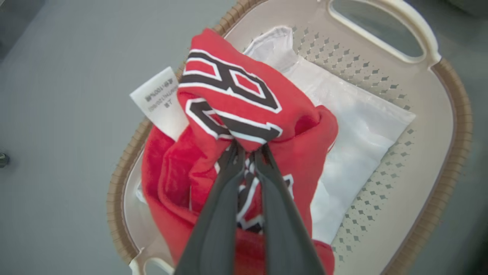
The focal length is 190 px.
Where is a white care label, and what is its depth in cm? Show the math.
Location: (154, 98)
Edges: (149, 80), (185, 128)
Size in the image = √((185 − 149)² + (128 − 80)²) = 60 px
Physical size ≈ 3.0 cm
Distance from the camera = focal length × physical size ÷ size in the image = 190 × 3.0 ÷ 60 = 9.5 cm
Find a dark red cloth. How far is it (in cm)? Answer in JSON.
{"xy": [243, 103], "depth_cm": 9.1}
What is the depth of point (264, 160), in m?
0.088
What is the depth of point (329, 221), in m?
0.207
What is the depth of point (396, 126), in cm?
20.8
